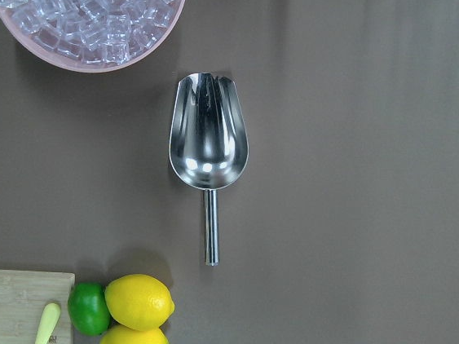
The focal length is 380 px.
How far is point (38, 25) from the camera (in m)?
0.393
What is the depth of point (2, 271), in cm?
49.8
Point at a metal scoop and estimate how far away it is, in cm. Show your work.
Location: (208, 139)
Edge pixels: (208, 73), (208, 264)
Size in the image = 264 - 73 = 191 px
True size ≈ 23.7 cm
Distance from the camera = focal length × true size / size in the image = 380 × 23.7 / 191 = 47.2 cm
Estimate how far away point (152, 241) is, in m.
0.512
